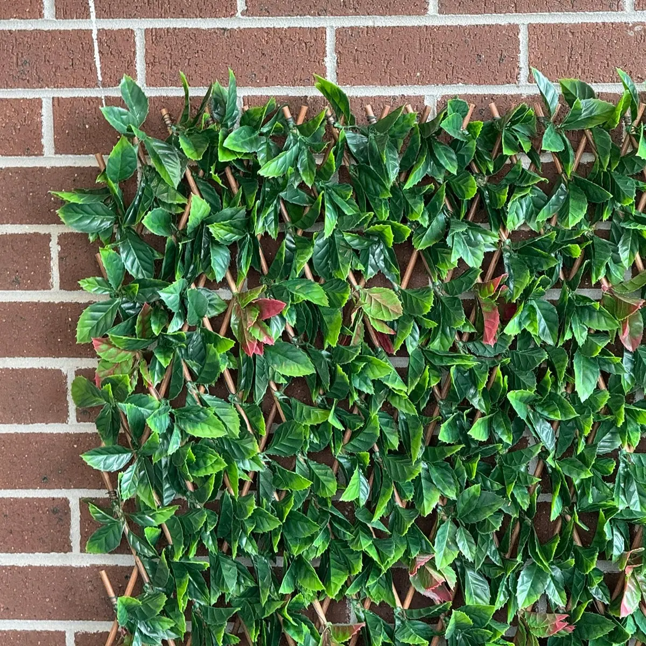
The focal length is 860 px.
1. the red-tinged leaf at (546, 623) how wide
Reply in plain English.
I'd say 3.1 cm.
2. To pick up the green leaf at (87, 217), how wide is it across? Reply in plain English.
I'd put it at 3.7 cm.
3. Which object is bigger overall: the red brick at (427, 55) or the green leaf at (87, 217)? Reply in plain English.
The red brick, in real size.
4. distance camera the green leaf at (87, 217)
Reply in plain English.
Around 105.4 cm.
